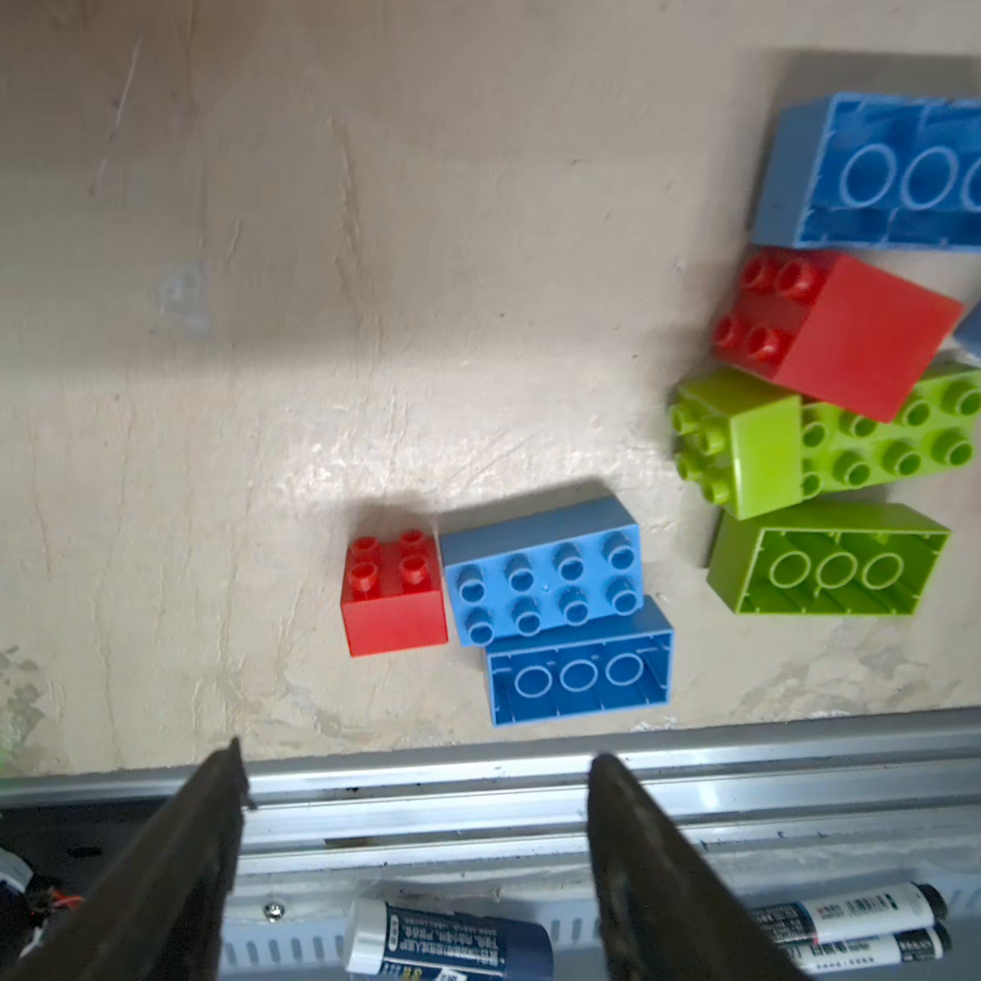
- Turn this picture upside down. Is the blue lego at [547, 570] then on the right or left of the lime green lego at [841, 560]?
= right
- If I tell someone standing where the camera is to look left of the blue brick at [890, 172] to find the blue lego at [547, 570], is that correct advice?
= yes
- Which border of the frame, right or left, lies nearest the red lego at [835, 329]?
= right
